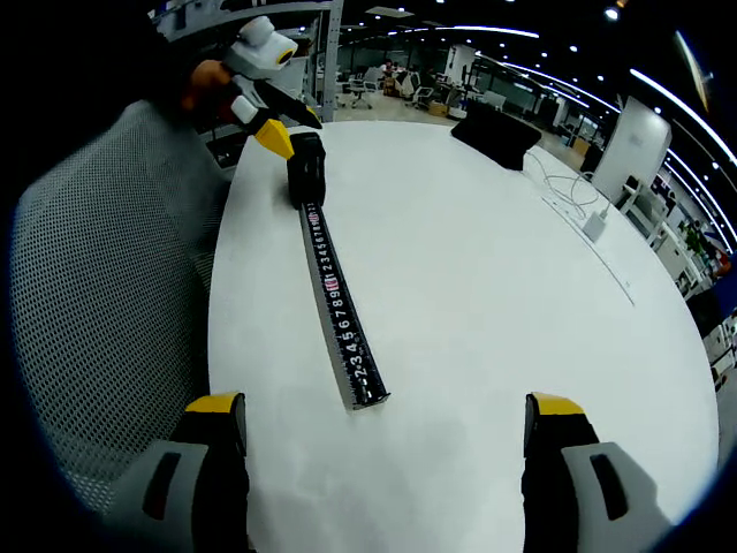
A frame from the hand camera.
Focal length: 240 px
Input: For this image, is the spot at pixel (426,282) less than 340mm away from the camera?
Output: Yes.
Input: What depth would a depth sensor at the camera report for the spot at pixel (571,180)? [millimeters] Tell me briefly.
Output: About 595mm from the camera.
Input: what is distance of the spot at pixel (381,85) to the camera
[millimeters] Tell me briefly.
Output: I'd estimate 4159mm.
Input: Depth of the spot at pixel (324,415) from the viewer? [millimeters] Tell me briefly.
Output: Estimated at 149mm.
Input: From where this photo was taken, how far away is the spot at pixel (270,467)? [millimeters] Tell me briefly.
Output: 118mm.
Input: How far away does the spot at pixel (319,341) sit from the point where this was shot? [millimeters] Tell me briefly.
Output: I'd say 183mm.
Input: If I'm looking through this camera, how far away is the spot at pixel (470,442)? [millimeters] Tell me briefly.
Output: About 142mm from the camera.
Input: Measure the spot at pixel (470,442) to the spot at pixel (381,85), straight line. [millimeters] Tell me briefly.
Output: I'd say 6057mm.
